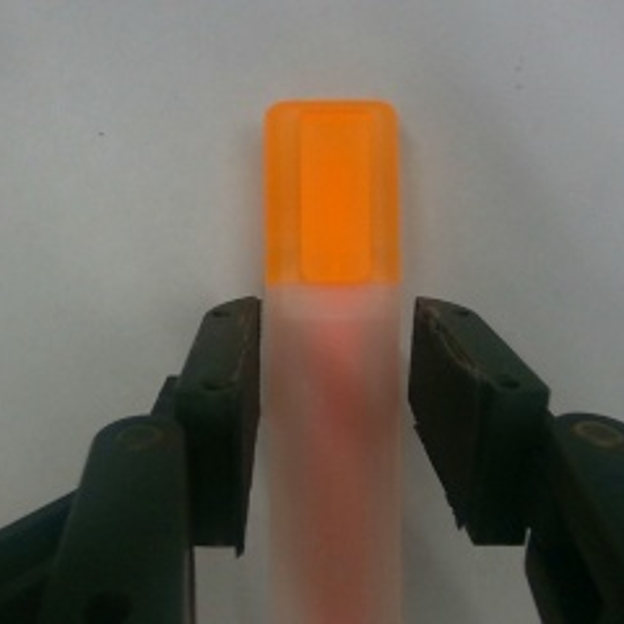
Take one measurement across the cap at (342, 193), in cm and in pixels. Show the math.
True span ≈ 2.5 cm
Edges: (263, 193), (399, 193)
Span in the image = 399 − 263 = 136 px
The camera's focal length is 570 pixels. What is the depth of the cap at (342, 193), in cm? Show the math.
Depth = focal length × true span / span in the image = 570 × 2.5 / 136 = 10.5 cm
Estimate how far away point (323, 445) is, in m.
0.09
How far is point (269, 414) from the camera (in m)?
0.10
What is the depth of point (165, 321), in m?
0.12
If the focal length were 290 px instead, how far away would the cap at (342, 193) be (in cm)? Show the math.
Depth = focal length × true span / span in the image = 290 × 2.5 / 136 = 5.3 cm
